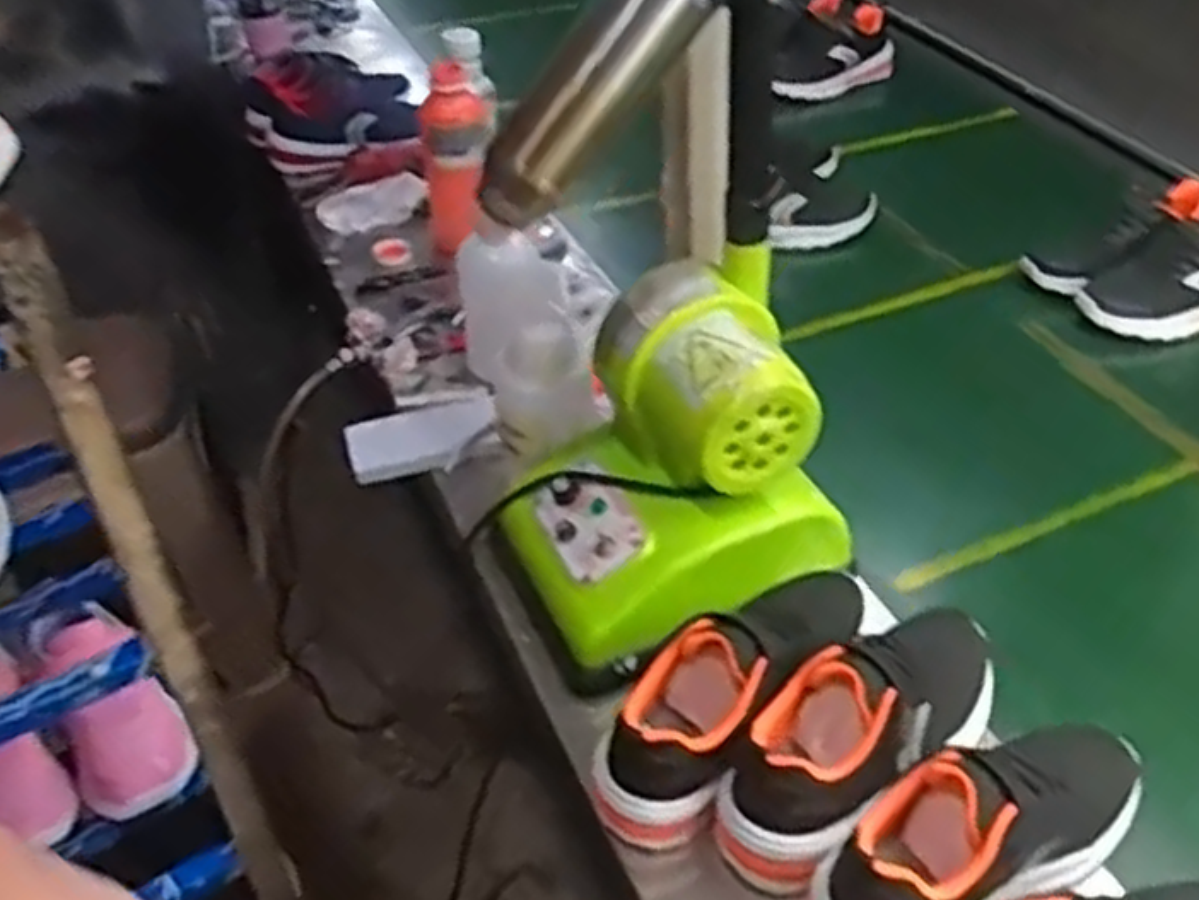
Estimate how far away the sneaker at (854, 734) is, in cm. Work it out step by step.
Edges: (717, 848), (979, 626)
Real span across the view ≈ 22.2 cm
Span in the image = √((979 − 717)² + (848 − 626)²) = 343 px
Focal length ≈ 1180 px
Depth = focal length × real span / span in the image = 1180 × 22.2 / 343 = 76.4 cm
